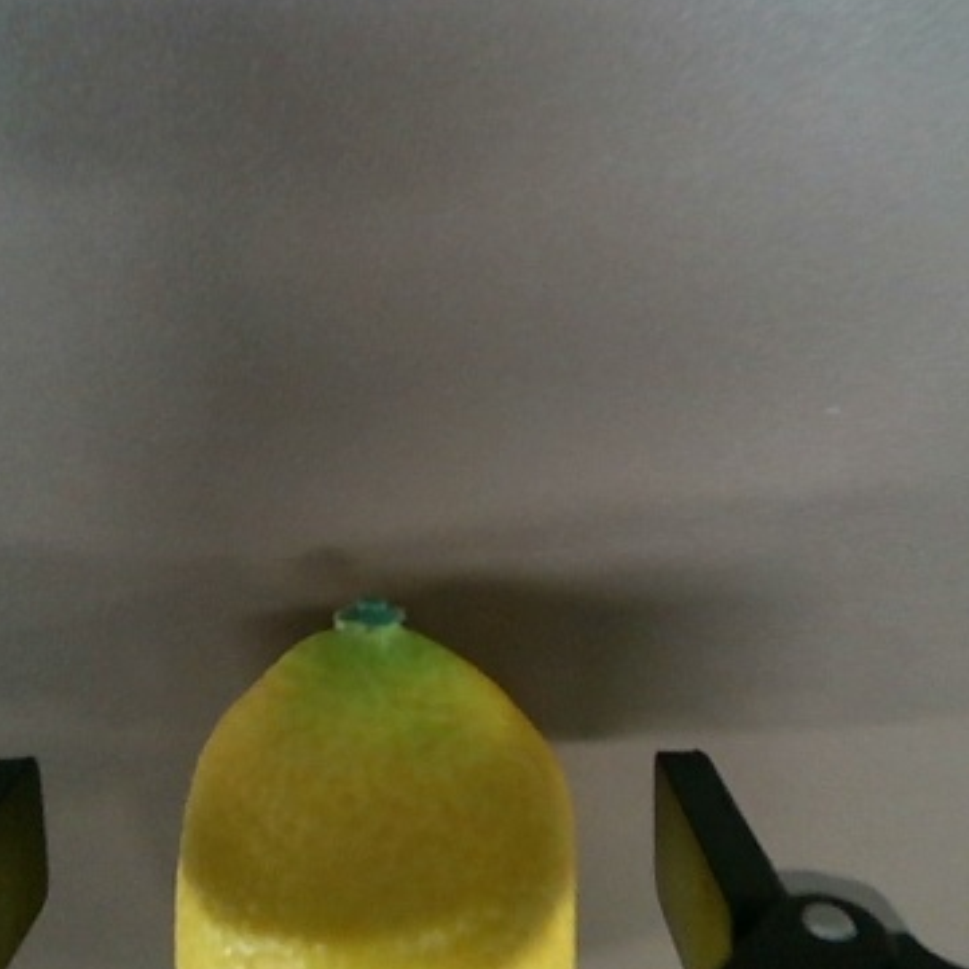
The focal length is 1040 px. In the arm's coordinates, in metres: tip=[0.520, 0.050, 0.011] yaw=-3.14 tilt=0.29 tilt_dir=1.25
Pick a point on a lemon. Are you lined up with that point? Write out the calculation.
Lemon: at (374, 820)
Spot straight below the gripper: (351, 768)
Gap right in the image ~ 0.007 m
Gap up in the image ~ 0.017 m (measured parallel to the ground, though from here the point appears below the landing spot)
Image right, in the arm's axes = (cos(yaw), sin(yaw)) = (cos(-3.14), sin(-3.14)) = (-1.000, -0.002)
Image up, in the arm's axes = (-sin(yaw), cos(yaw)) = (0.002, -1.000)
Move = gap right * image right + gap up * image up = 0.007 * (-1.000, -0.002) + 0.017 * (0.002, -1.000) = (-0.007, -0.017) m
Target = tip + move = (0.520, 0.050) + (-0.007, -0.017) = (0.513, 0.033) m
Length of the move = sqrt((-0.007)**2 + (-0.017)**2) = 0.018 m
Lined up (within 0.02 m)? 0.018 < 0.02, so yes
